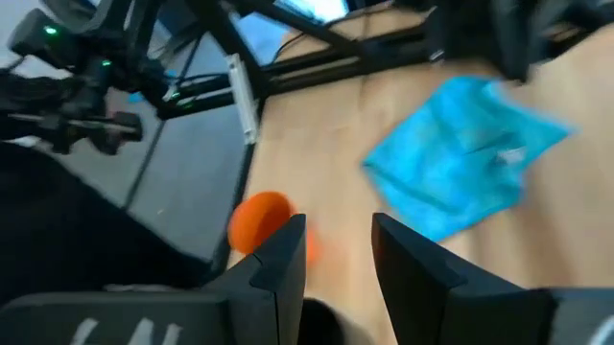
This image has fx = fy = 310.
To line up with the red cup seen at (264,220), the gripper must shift left.
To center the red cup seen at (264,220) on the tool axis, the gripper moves 6.8 centimeters to the left and 12.4 centimeters down.
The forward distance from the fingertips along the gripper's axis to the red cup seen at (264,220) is 22.5 centimeters.
